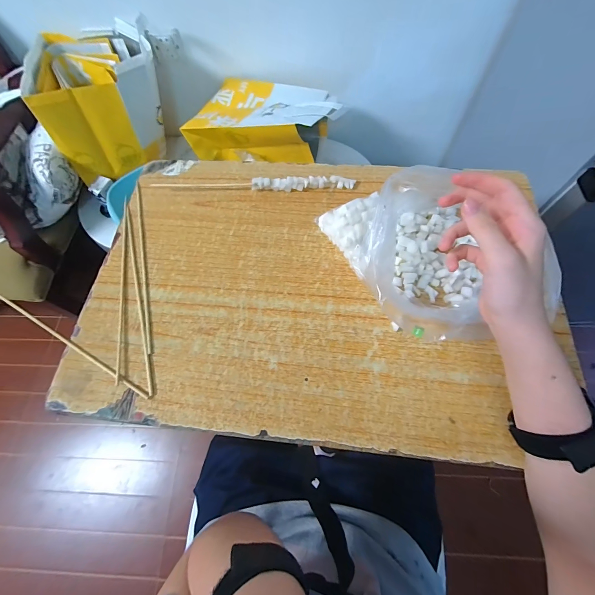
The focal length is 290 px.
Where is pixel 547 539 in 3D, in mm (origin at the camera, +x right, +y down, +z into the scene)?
(223, 216, 262)

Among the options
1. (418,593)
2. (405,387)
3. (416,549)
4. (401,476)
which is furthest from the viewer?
(401,476)

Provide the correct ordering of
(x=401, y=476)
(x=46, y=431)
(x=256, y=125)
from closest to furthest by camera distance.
(x=401, y=476) → (x=256, y=125) → (x=46, y=431)

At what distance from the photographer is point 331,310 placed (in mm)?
369

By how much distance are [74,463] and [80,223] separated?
2.739 ft

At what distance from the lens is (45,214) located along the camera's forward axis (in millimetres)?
855

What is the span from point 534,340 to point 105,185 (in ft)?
3.349

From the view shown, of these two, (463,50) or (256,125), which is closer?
(256,125)

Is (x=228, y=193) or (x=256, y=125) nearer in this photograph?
(x=228, y=193)

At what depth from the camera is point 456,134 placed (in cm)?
99.9

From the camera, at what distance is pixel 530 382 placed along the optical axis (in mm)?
249

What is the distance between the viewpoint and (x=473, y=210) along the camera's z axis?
0.796 ft

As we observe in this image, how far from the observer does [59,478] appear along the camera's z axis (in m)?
1.018

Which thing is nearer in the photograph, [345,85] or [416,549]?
[416,549]

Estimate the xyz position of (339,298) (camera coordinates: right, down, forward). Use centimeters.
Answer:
(5.4, 0.1, 37.5)

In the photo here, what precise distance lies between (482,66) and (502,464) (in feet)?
3.390

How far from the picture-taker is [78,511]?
969mm

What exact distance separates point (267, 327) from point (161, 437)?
94.9cm

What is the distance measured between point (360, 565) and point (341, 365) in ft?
0.860

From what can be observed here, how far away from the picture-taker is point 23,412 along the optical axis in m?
1.111

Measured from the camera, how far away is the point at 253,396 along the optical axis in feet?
1.084

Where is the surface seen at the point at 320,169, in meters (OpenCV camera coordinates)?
(0.037, -0.205, 0.468)

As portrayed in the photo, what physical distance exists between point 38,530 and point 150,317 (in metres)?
1.110
